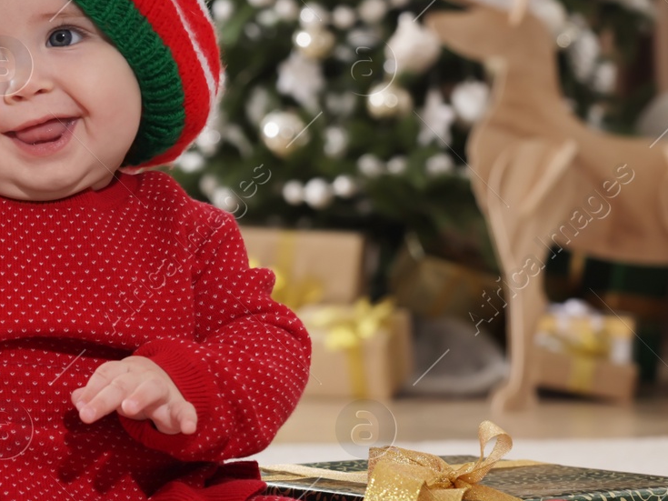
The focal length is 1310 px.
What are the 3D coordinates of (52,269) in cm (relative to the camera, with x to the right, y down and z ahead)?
(-18, 1, 83)

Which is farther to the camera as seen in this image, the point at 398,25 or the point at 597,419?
the point at 398,25

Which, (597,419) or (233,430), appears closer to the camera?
(233,430)

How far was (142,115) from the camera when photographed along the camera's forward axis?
0.91m

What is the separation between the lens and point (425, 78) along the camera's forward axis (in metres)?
2.64

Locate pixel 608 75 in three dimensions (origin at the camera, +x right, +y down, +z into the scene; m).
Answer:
(0.56, -0.36, 2.77)

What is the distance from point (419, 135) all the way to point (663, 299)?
2.16 ft

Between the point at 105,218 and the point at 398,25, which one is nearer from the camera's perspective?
the point at 105,218

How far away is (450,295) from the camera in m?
2.74

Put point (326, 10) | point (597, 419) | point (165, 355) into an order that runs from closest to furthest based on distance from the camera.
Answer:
point (165, 355), point (597, 419), point (326, 10)

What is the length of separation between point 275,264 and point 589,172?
603 millimetres

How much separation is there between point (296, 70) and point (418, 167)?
13.0 inches

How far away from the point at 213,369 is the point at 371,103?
177 centimetres

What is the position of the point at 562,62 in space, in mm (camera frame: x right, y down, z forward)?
(457, -380, 2713)

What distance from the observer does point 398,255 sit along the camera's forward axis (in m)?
2.76

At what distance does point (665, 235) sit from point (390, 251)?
60 centimetres

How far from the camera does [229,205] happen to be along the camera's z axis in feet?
8.35

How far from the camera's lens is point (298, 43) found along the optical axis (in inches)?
100

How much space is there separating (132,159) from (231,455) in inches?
10.0

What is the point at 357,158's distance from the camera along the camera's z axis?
100 inches

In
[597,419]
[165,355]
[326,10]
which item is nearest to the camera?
[165,355]

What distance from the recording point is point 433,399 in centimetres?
238

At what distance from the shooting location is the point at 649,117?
2796 mm
